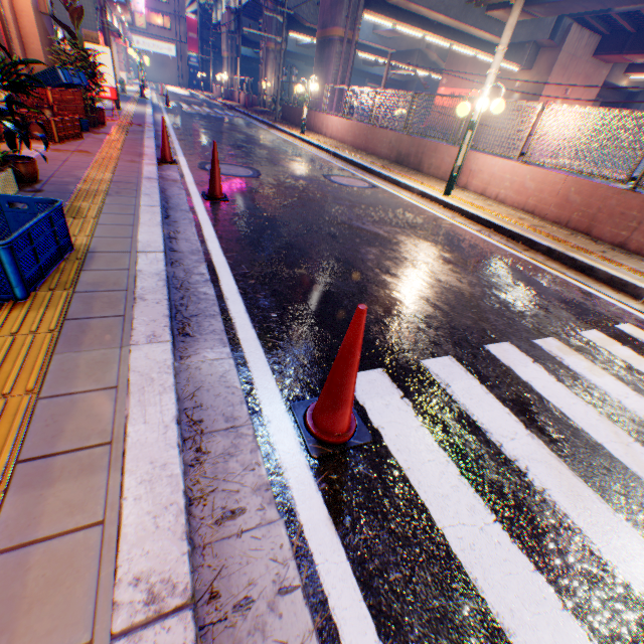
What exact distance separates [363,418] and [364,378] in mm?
369

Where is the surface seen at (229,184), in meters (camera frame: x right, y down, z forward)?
(-1.83, -2.73, 6.40)

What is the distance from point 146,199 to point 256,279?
2.12 metres

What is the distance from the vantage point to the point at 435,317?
10.9ft

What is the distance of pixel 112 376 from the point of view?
1.72 metres

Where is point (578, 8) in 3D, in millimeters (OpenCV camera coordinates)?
(13458, -16472, 16922)

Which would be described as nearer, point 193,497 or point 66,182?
point 193,497

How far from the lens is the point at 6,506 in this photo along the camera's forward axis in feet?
3.82

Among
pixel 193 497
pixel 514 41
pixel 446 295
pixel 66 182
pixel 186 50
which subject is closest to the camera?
pixel 193 497

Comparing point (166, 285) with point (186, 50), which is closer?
point (166, 285)

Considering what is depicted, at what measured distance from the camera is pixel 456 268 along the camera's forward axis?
4.64 m

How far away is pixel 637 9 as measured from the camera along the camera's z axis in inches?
768

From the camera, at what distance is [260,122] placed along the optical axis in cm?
2084

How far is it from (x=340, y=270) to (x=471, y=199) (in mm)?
6554

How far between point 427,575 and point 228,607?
0.83 m

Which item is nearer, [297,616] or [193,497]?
[297,616]

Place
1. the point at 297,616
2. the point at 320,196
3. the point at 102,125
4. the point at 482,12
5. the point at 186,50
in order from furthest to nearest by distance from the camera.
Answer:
the point at 186,50, the point at 482,12, the point at 102,125, the point at 320,196, the point at 297,616

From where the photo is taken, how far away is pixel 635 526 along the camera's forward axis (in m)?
1.75

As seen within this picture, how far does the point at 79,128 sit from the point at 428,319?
25.3 feet

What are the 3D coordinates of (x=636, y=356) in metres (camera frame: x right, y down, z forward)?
(3.27, 0.36, 3.35)

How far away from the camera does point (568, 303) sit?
4250 mm

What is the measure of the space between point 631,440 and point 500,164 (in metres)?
8.32

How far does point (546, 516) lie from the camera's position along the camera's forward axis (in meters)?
1.71
